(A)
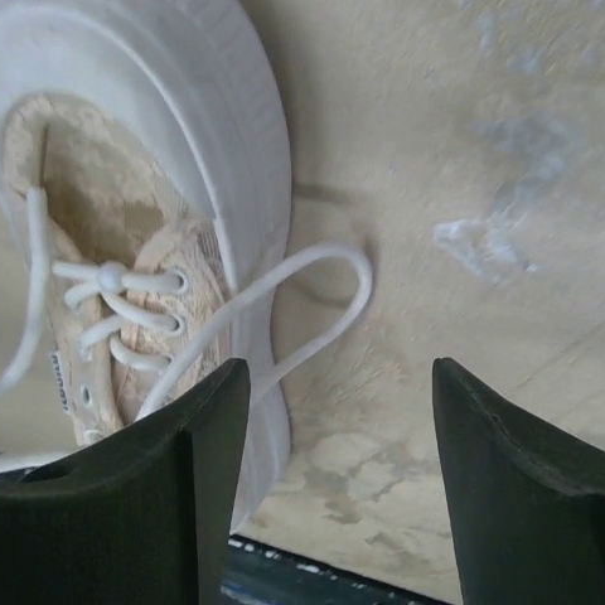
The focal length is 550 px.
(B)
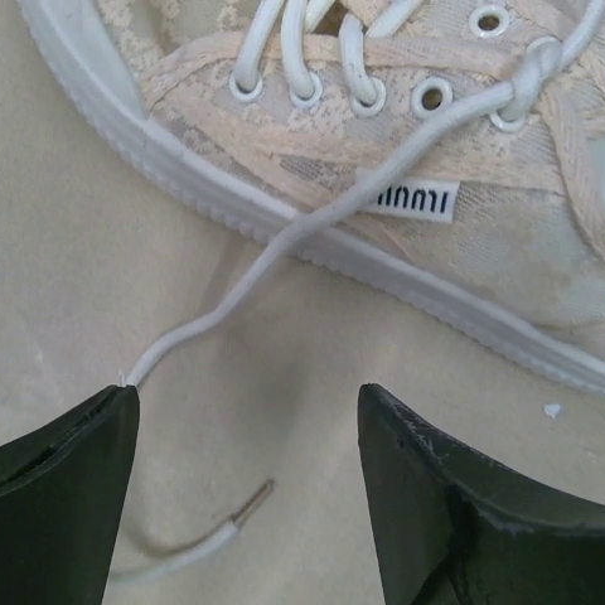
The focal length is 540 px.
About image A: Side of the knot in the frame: left.
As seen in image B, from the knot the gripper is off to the left.
